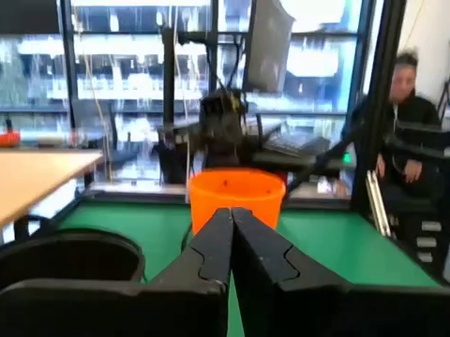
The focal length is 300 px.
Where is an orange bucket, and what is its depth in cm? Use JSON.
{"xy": [248, 188], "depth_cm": 64.0}
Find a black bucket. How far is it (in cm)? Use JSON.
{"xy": [75, 254], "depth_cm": 37.3}
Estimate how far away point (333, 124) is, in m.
3.478
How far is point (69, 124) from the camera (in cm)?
333.5
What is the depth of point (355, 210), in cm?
76.2
